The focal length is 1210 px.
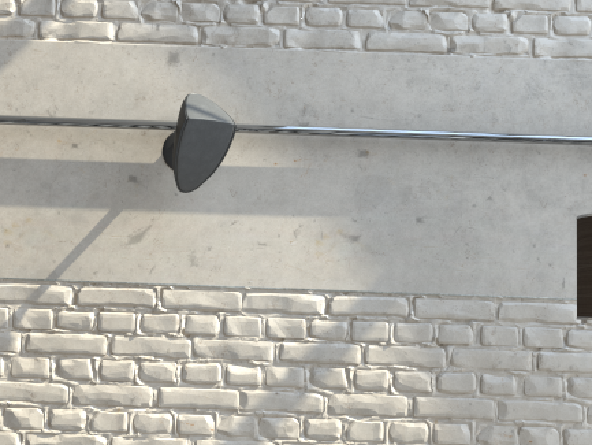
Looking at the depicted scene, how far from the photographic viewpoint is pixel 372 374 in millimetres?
3885

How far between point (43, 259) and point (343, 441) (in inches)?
43.8

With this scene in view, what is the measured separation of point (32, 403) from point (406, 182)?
1.38m

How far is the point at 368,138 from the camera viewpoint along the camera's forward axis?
3.94 metres

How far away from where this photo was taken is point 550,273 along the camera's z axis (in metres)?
3.95

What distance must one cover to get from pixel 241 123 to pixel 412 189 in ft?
1.94

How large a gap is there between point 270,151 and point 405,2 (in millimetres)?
669

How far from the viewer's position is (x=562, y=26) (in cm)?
400

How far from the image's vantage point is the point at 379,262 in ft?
12.8

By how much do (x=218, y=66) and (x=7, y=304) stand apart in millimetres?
1023

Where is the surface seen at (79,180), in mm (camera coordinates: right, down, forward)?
(-697, -136, 3869)

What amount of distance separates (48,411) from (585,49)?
209cm

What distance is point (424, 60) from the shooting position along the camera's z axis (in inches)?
156

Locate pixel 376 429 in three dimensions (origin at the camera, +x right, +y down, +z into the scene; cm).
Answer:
(25, 65, 388)

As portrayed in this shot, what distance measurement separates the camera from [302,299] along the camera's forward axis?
3.89 m

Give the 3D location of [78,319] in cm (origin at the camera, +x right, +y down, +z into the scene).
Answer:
(-69, 31, 384)

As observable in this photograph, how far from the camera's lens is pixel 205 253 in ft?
12.7

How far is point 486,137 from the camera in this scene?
391 cm
